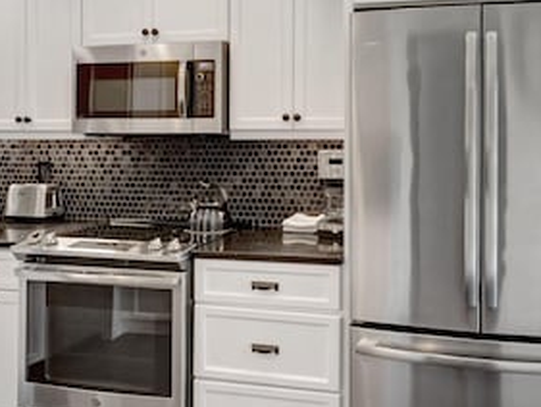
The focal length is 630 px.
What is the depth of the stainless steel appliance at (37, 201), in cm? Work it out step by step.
Endpoints: (5, 201), (63, 201)
Actual size ≈ 31.0 cm
Size in pixels = 63 − 5 = 58 px
Distance = focal length × actual size / size in pixels = 630 × 31.0 / 58 = 336.7 cm
